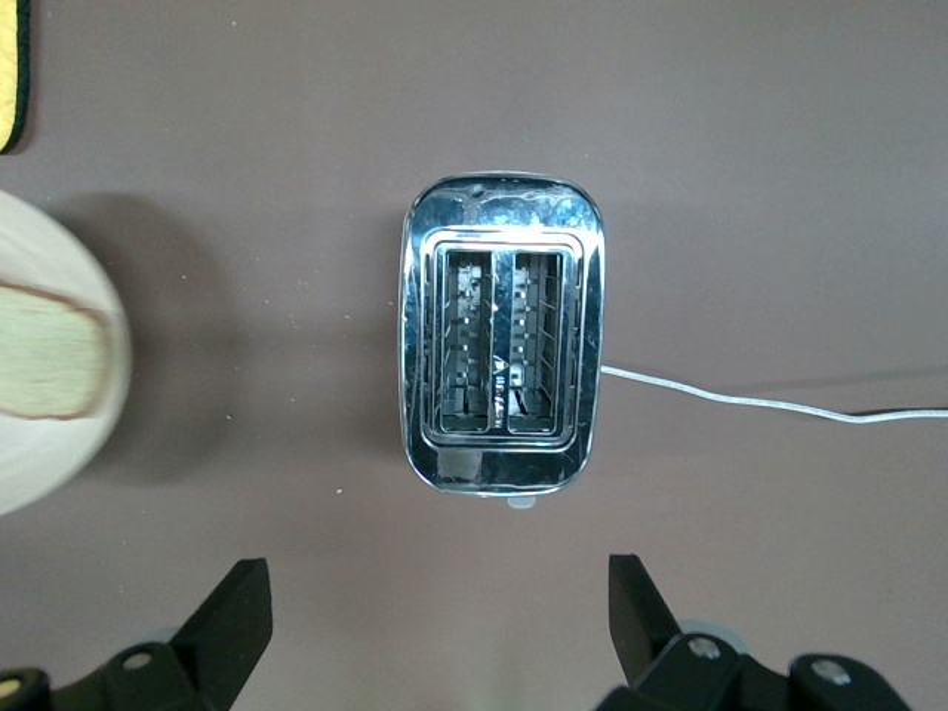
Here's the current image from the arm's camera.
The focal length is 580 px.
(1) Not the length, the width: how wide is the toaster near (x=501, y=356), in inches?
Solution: Roughly 6.0 inches
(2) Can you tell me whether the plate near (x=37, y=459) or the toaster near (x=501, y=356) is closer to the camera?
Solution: The toaster
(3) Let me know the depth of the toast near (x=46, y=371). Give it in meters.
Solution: Roughly 0.594 meters
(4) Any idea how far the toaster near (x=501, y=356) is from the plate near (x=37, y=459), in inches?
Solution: Roughly 20.4 inches
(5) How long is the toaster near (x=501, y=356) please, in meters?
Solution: Roughly 0.246 meters
